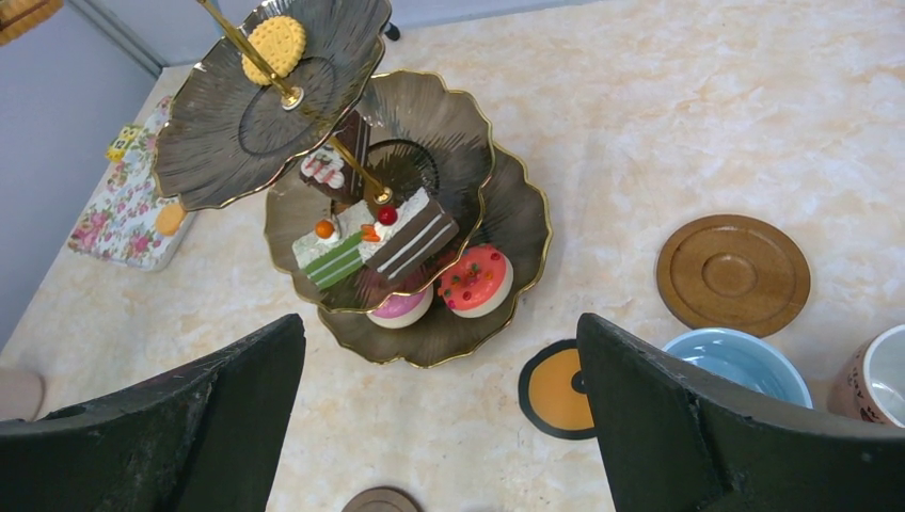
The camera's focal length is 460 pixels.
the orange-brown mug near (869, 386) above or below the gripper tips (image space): Below.
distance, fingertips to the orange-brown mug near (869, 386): 26.3 centimeters.
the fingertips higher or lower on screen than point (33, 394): Higher.
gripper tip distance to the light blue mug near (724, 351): 25.5 centimeters.
